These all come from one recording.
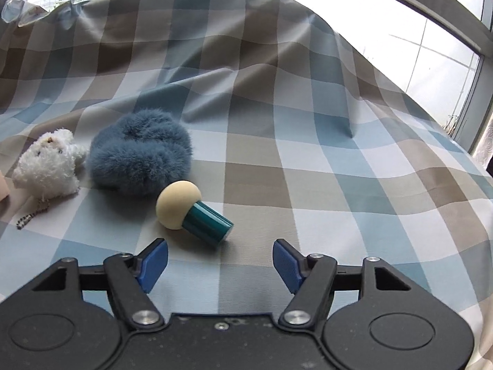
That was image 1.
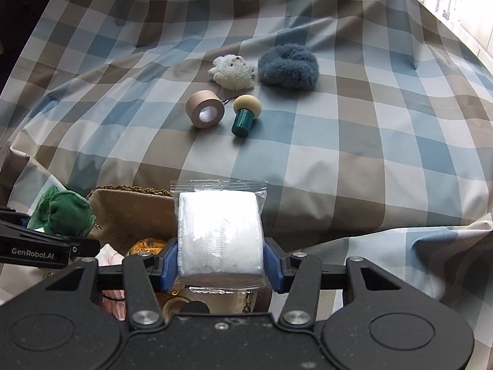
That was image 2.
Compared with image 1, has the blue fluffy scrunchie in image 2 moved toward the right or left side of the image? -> Right
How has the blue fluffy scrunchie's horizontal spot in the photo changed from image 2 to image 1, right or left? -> Left
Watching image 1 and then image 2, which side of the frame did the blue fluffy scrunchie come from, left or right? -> Left
